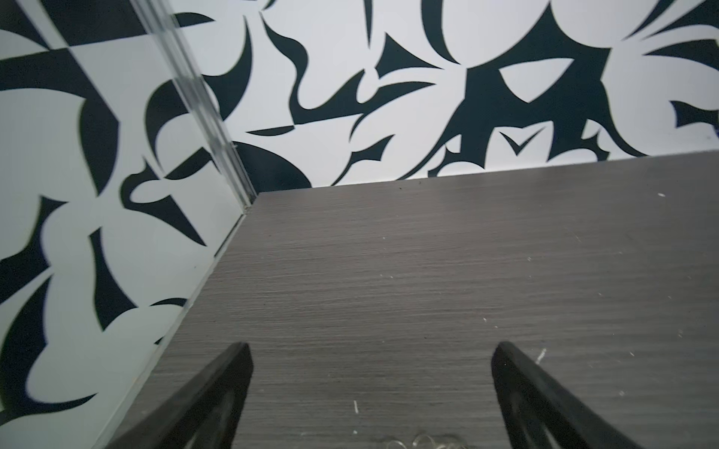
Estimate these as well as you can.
How far from the camera would you say the surface at column 253, row 154 is, in cm? Tell me briefly.
=> 53.6 cm from the camera.
How far from the camera would you say the surface at column 75, row 271 is, in cm? Tell me briefly.
=> 28.8 cm from the camera.
How far from the camera would you say the surface at column 641, row 340 is, in cm? Tell me briefly.
=> 24.9 cm from the camera.
How far from the camera would you say the surface at column 95, row 356 is, in cm? Tell me briefly.
=> 30.2 cm from the camera.
